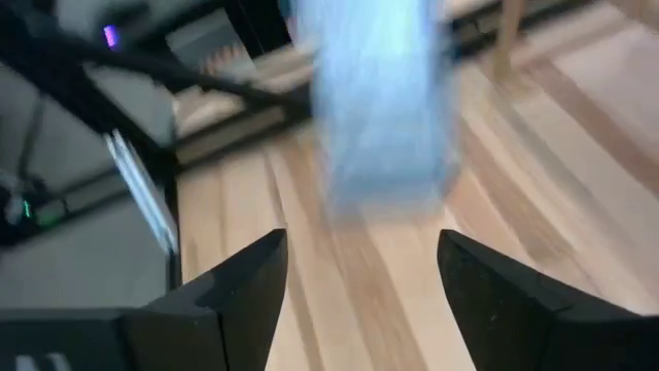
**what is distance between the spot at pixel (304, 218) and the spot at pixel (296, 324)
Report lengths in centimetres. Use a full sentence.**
The spot at pixel (304, 218) and the spot at pixel (296, 324) are 11.9cm apart.

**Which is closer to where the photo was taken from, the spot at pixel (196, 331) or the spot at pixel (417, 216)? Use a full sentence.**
Between the spot at pixel (196, 331) and the spot at pixel (417, 216), the one that comes first in depth is the spot at pixel (196, 331).

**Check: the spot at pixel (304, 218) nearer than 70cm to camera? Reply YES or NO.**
YES.

